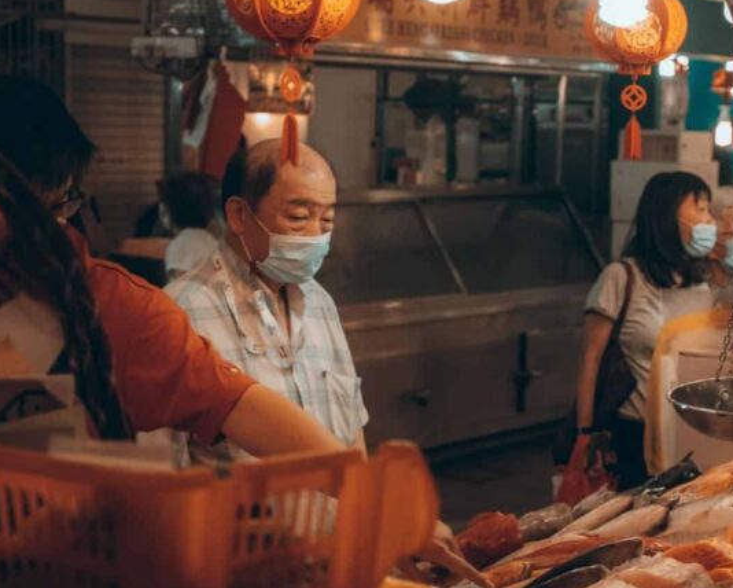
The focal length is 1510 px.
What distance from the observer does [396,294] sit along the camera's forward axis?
1056cm

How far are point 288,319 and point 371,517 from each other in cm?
250

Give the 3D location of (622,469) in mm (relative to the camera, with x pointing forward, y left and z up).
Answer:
(6745, -1154, -791)

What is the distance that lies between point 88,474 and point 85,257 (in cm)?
81

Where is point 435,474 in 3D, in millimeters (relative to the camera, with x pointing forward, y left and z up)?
(10379, -476, -1243)

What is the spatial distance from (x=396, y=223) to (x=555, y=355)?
5.80 ft

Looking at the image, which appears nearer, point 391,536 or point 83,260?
point 391,536

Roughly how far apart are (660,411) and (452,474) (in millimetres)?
4220

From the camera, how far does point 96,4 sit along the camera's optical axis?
63.8 feet

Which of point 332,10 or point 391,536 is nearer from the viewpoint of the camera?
point 391,536

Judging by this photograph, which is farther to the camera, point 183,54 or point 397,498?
point 183,54

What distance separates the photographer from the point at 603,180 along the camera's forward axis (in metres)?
14.3

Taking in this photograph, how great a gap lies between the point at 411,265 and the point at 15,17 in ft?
23.3

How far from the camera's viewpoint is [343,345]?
4744 millimetres

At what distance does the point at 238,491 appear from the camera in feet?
6.48

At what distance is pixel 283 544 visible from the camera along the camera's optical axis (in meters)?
2.07

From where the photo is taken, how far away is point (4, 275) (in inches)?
102

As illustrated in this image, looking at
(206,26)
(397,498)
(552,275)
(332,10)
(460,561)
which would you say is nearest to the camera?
(397,498)

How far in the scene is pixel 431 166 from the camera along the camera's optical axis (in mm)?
13624

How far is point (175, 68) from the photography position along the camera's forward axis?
10.1 m

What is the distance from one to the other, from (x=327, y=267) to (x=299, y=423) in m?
7.29

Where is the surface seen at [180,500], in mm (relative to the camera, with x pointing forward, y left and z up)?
(1909, 231, -258)

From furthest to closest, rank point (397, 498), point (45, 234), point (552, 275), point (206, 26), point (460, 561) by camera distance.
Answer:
point (552, 275) → point (206, 26) → point (460, 561) → point (45, 234) → point (397, 498)
